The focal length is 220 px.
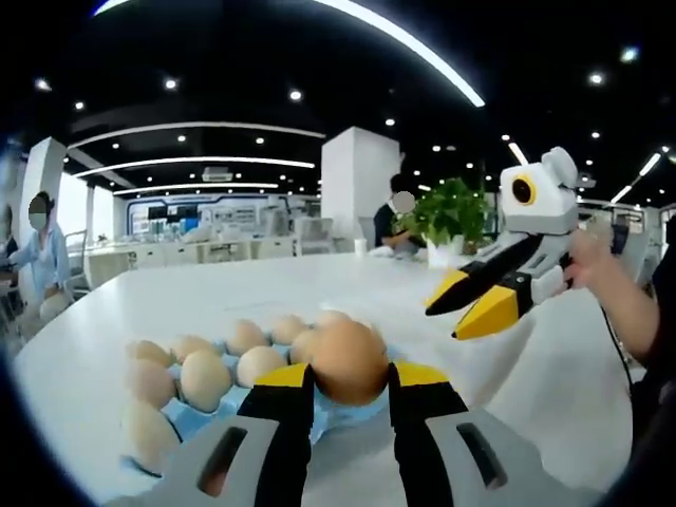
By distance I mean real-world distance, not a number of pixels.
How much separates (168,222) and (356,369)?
6.150 m

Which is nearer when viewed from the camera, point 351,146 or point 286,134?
point 351,146

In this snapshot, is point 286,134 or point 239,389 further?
point 286,134

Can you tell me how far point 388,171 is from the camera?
3748 mm

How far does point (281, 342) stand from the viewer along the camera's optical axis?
0.648 ft

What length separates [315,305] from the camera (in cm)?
41.9

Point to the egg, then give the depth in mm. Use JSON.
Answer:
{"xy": [346, 360], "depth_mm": 91}

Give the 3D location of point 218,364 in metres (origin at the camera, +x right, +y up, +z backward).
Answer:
(-0.092, -0.076, -0.130)

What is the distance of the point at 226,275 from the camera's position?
65.2cm

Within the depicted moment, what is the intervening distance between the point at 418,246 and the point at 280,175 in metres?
5.585

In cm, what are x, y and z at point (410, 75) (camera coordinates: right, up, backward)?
(84.7, 239.6, -210.9)

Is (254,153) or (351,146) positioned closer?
(351,146)

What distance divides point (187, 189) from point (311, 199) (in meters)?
3.714

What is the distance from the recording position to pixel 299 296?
0.475 metres

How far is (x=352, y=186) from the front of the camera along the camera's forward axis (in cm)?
343.9

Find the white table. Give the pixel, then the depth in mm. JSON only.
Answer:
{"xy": [211, 296], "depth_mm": 434}

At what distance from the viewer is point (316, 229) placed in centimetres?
320.2

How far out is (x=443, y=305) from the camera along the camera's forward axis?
0.168m

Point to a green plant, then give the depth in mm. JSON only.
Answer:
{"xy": [451, 208], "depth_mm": 689}

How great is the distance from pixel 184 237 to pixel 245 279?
2.328 metres
